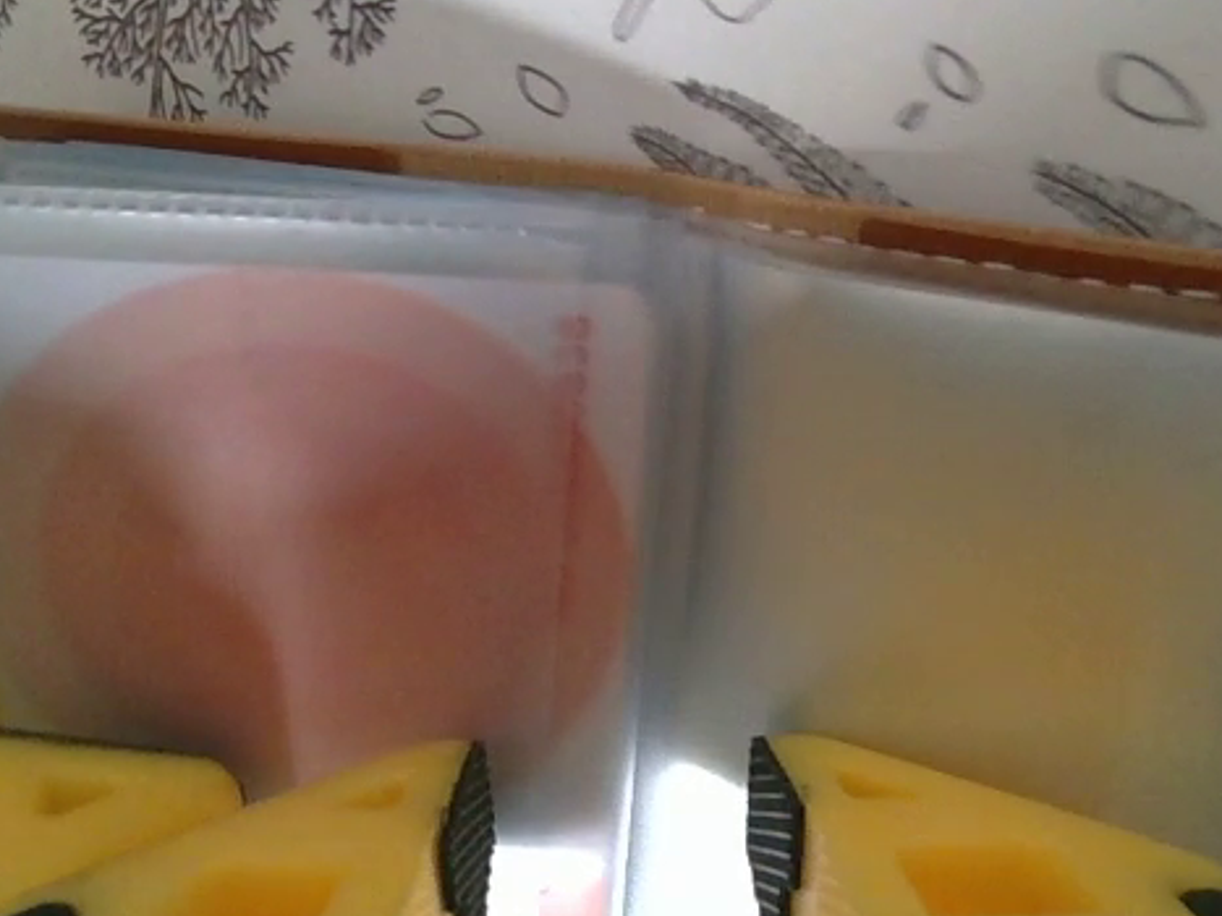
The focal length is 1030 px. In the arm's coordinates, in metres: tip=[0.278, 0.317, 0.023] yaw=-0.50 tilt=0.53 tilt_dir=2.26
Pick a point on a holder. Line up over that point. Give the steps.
Holder: at (1074, 268)
Spot straight below the gripper: (628, 777)
Error right in the picture ~ 0.034 m
Error up in the picture ~ 0.047 m
Picture right, in the arm's axes = (cos(yaw), sin(yaw)) = (cos(-0.50), sin(-0.50)) = (0.878, -0.479)
Picture up, in the arm's axes = (-sin(yaw), cos(yaw)) = (0.479, 0.878)
Move = error right * picture right + error up * picture up = 0.034 * (0.878, -0.479) + 0.047 * (0.479, 0.878) = (0.052, 0.025) m
Goal = tip + move = (0.278, 0.317) + (0.052, 0.025) = (0.330, 0.342) m
Distance to move = sqrt(0.052**2 + 0.025**2) = 0.058 m
Lined up to begin with (within 0.02 m)? 0.058 >= 0.02, so no
